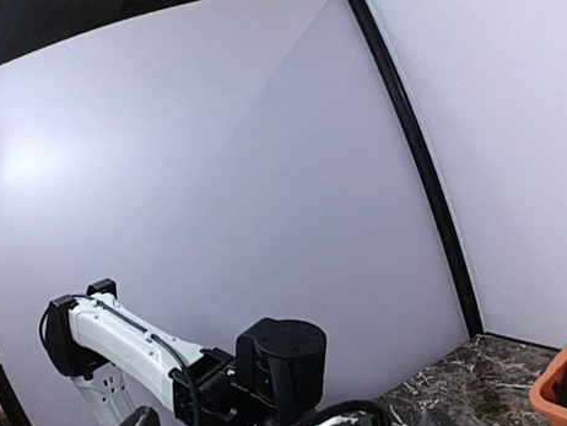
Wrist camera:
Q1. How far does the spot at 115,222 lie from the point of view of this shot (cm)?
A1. 74.7

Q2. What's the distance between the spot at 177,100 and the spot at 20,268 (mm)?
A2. 448

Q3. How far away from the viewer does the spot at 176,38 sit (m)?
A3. 0.799

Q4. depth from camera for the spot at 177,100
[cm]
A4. 79.5

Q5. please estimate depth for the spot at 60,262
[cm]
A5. 71.1

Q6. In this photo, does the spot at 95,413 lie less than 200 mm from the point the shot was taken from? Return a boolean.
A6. false

